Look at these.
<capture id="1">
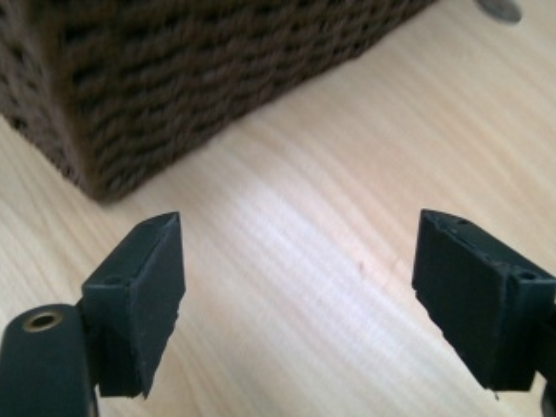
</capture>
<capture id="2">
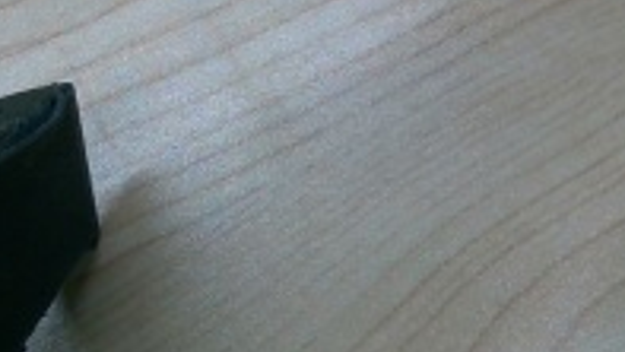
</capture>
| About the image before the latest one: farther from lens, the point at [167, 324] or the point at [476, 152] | the point at [476, 152] |
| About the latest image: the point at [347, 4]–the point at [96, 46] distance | 40 millimetres |
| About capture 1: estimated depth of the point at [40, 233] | 159 millimetres |
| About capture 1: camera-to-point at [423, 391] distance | 176 millimetres |
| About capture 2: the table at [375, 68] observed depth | 105 millimetres |
